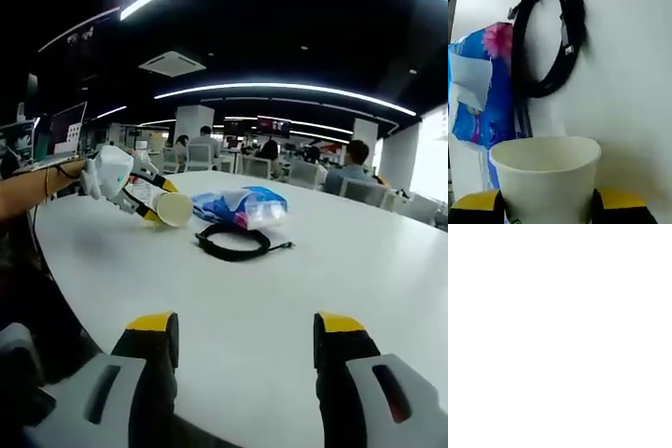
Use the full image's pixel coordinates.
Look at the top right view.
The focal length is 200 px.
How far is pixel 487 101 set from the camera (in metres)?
0.200

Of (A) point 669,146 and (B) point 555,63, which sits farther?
(B) point 555,63

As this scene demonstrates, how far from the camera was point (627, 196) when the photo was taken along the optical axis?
3.74 inches

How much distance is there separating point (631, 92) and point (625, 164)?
48 millimetres

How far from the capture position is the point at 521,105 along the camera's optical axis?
0.227 m

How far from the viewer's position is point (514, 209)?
0.094m

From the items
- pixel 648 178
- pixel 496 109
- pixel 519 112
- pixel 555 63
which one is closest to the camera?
pixel 648 178

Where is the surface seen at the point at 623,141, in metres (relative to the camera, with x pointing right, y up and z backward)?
(0.042, -0.020, -0.129)

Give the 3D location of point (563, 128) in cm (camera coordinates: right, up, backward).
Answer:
(0.3, -1.5, -17.9)

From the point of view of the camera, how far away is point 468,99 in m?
0.195

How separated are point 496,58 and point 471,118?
0.070 m

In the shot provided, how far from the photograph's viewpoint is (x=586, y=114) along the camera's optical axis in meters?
0.157

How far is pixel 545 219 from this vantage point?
0.090 m

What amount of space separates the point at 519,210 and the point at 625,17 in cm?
13.7

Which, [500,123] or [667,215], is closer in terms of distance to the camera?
[667,215]

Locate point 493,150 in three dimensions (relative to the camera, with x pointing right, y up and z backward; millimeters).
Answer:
(-40, -24, -115)

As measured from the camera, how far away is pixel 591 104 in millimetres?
153

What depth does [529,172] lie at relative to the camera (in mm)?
86

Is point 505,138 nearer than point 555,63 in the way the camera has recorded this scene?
No

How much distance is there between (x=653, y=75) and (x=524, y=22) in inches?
7.37

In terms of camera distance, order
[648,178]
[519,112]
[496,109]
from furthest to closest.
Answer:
[519,112]
[496,109]
[648,178]

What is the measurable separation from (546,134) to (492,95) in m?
0.069

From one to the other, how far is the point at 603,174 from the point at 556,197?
0.210ft
